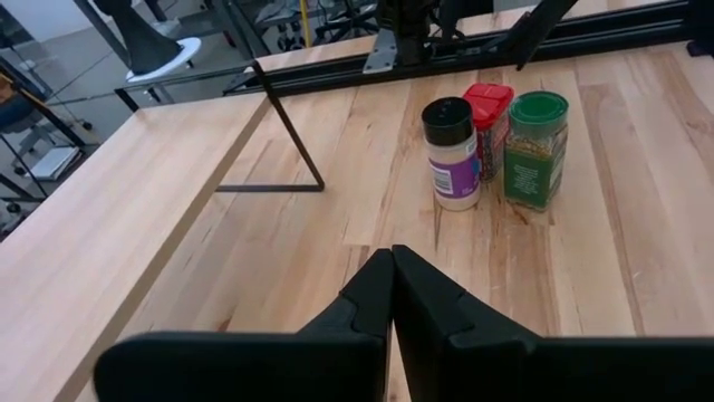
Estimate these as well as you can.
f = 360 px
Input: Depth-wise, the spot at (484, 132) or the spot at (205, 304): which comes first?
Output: It's the spot at (484, 132).
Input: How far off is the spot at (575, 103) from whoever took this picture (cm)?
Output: It's about 43.8 centimetres away.
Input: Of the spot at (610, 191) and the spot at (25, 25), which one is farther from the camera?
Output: The spot at (25, 25), I'd say.
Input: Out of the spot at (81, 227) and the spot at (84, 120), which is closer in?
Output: The closer one is the spot at (81, 227).
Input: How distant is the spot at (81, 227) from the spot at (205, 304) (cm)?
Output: About 14.8 centimetres, straight-line.
